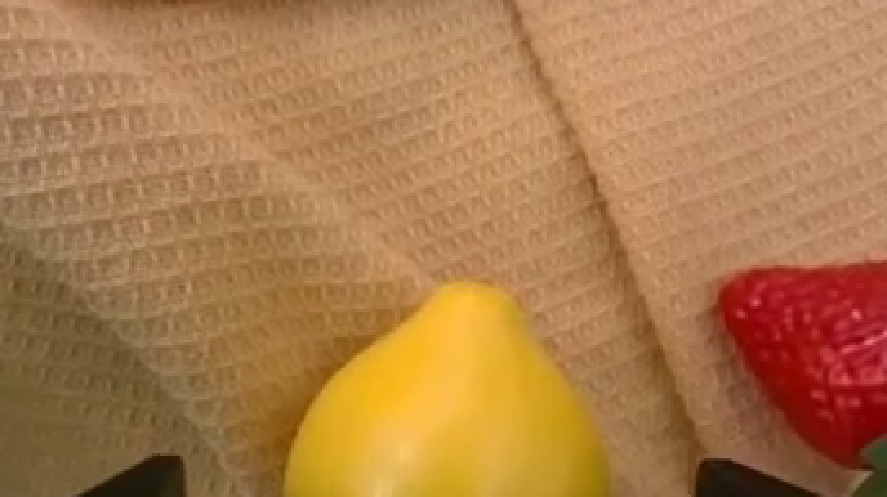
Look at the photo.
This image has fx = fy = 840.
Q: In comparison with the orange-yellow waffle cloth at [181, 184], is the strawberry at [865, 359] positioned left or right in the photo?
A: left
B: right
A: B
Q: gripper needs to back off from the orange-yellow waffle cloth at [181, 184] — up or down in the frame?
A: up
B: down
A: B
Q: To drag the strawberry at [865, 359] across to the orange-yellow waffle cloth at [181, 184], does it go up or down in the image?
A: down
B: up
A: B
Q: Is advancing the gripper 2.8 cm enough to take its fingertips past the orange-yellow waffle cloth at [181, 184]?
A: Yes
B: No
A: A
